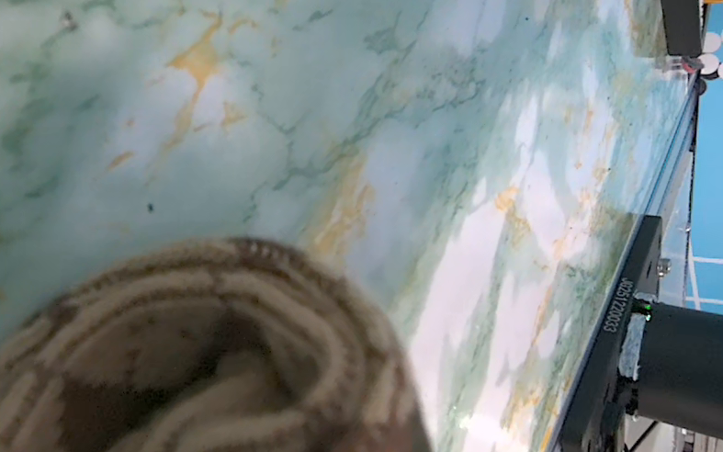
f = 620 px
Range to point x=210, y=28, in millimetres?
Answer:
89
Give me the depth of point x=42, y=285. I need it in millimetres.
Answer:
69
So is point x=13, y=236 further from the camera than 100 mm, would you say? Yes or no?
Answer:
No
